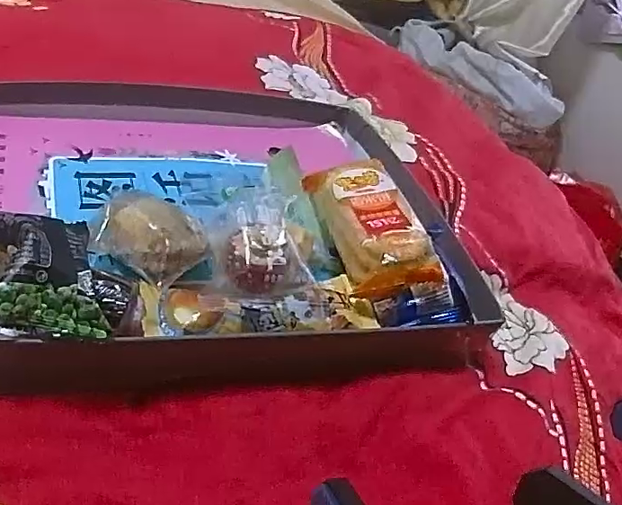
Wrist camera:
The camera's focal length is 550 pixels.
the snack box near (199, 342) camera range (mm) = 218
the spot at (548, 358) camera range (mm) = 353
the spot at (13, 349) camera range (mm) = 183
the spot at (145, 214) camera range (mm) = 258
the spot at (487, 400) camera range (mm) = 305
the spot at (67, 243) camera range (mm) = 211
